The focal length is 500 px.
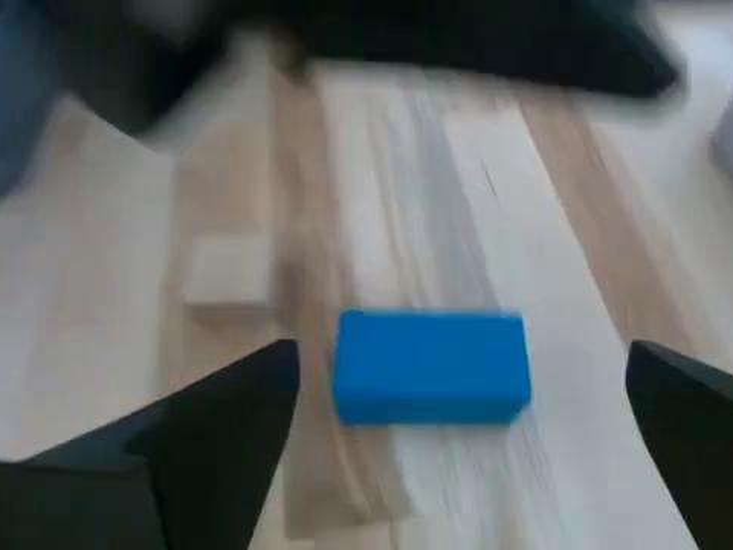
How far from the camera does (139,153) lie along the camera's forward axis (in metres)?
0.24

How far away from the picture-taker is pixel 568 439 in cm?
16.4

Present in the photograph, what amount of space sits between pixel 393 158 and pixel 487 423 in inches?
5.25

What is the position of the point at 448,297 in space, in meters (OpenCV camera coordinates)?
(0.033, 0.009, 0.196)

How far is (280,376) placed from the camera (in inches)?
3.74

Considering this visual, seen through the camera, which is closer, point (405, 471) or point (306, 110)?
point (405, 471)

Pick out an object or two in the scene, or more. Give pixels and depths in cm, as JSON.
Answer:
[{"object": "blue block", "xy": [431, 367], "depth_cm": 14.8}]

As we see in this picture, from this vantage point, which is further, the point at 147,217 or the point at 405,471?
the point at 147,217

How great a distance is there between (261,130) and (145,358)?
0.405 feet

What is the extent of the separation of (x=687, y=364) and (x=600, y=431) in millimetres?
90

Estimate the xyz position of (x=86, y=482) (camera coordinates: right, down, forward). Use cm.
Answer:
(-2.7, 2.0, 5.0)

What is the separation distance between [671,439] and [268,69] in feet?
0.87

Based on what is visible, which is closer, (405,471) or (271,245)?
(405,471)

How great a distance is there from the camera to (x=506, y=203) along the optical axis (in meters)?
0.22

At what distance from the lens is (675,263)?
0.20m

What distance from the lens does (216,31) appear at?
93 millimetres

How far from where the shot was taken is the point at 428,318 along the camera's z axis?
0.512 ft

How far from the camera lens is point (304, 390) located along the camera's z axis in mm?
177
